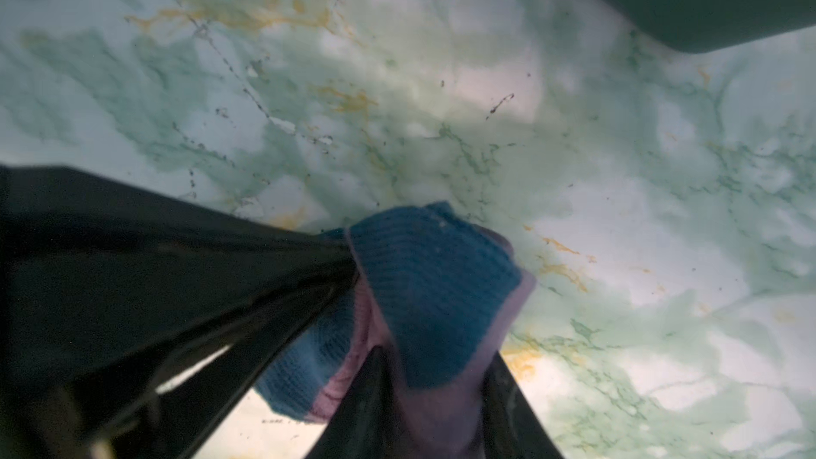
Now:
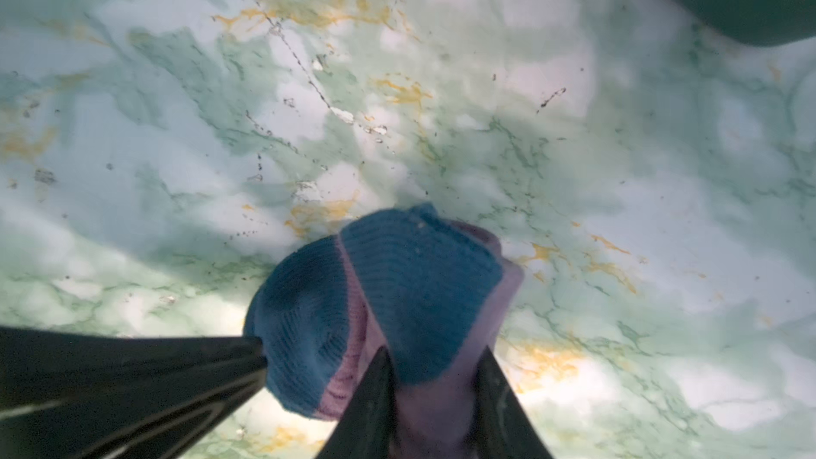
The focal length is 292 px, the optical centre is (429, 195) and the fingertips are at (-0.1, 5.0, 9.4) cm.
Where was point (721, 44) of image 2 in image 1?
[656, 50]
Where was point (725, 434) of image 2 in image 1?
[670, 415]
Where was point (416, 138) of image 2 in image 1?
[364, 148]
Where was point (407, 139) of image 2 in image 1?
[355, 149]
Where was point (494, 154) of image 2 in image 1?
[445, 161]
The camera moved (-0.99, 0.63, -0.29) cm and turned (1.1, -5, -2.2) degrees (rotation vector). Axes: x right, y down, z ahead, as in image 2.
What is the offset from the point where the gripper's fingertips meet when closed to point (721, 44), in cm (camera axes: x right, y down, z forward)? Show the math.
Same point in image 1: (656, 50)
Lens distortion: small, but non-square pixels can throw off triangulation
Estimated depth ≈ 11.9 cm
Right of the camera ≈ 11.9 cm
Down from the camera ≈ -5.9 cm
Offset = (right, down, depth) - fingertips = (11.9, -5.9, 11.9) - (-0.1, 5.0, 9.4) = (12.0, -10.9, 2.5) cm
Would the fingertips close on that exact spot? no
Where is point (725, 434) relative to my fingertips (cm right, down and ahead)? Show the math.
Same point in image 1: (670, 415)
Lens distortion: small
With the camera's turn undone = (670, 415) rotated by (-1.1, 5, 2.2) degrees = (711, 453)
Disparity in y = 453 - 434 = 19 px
Pixels from centre = 453 - 195 = 258 px
Depth = (focal length * move down - pixels from centre * move ahead) / disparity = (292 * 0.63 - 258 * (-0.29)) / 19 = (183.96 - (-74.82)) / 19 = 258.78 / 19 = 13.6 cm
Right of the camera ≈ 13.9 cm
Down from the camera ≈ 10.6 cm
Offset = (right, down, depth) - fingertips = (13.9, 10.6, 13.6) - (-0.1, 5.0, 9.4) = (14.0, 5.6, 4.2) cm
Would the fingertips close on that exact spot? no
